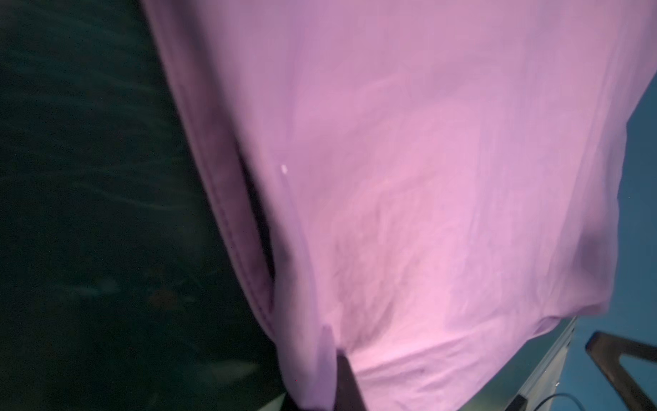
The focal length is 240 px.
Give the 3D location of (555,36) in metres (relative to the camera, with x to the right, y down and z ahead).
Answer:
(0.093, -0.064, 0.101)

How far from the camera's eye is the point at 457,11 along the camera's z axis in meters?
0.069

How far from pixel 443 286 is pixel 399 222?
0.136 ft

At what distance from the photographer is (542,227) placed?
137mm

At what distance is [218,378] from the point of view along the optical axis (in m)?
0.073

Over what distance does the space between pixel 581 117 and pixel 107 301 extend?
21.2cm

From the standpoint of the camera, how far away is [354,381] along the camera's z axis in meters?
0.074

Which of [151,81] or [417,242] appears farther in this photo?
[417,242]

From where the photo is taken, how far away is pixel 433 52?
0.068 m

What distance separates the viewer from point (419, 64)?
0.067 m

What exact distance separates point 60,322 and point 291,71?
7.1cm

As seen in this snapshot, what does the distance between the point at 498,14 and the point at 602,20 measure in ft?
0.293

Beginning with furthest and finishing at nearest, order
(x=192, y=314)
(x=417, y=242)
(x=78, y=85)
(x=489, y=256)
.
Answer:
(x=489, y=256)
(x=417, y=242)
(x=192, y=314)
(x=78, y=85)

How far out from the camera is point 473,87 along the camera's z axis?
0.265 feet

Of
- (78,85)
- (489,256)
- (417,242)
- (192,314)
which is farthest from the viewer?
(489,256)

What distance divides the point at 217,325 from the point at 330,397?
0.126ft

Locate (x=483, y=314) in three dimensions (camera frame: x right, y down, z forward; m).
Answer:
(0.081, 0.054, 0.123)

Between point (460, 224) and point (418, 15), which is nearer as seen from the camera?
point (418, 15)

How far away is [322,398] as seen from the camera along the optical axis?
0.217 feet

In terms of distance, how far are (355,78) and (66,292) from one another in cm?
7.7

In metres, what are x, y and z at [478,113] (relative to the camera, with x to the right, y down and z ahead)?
(0.052, -0.030, 0.085)

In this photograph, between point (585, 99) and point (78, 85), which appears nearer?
point (78, 85)

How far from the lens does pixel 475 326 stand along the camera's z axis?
12.2cm
